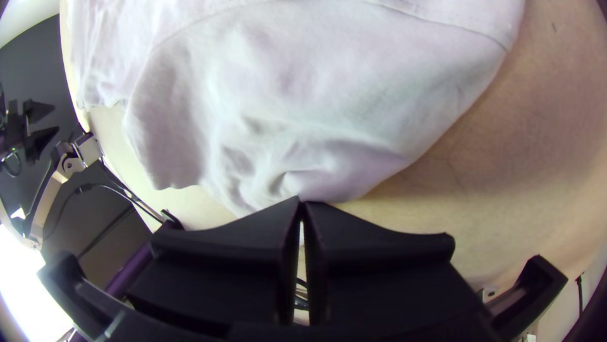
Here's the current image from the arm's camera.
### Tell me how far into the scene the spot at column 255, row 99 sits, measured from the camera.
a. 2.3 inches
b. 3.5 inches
b.

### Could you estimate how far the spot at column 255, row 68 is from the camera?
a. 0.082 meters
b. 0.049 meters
a.

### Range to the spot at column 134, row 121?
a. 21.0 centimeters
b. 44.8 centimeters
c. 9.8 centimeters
c.

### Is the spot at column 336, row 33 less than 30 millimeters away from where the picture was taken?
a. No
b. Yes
a.

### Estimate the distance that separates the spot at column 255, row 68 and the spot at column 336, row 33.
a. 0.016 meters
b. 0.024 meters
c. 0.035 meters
c.

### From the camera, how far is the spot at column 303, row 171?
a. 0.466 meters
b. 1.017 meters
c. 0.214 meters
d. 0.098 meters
d.

